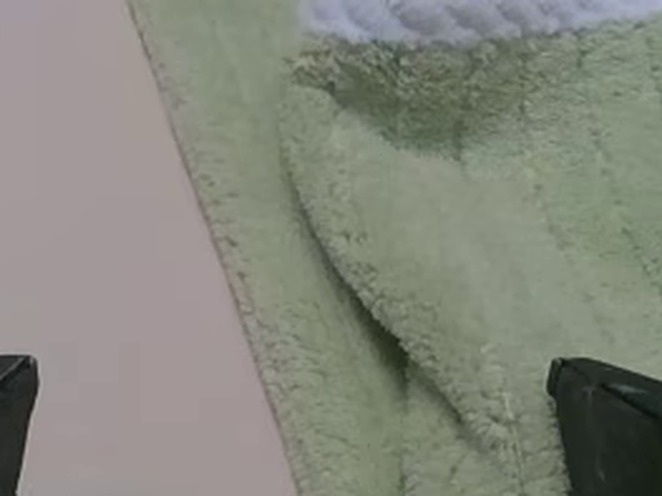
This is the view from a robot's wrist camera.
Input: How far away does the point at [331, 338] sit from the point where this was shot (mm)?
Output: About 169mm from the camera.
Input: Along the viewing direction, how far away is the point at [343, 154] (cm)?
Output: I'd say 16.7cm.
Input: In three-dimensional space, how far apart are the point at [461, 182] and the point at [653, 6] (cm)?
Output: Roughly 4.8cm in a straight line.
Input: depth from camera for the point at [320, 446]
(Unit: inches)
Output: 6.2in from the camera.
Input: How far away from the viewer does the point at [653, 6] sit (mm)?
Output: 185mm, roughly.
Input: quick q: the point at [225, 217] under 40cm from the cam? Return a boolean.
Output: true
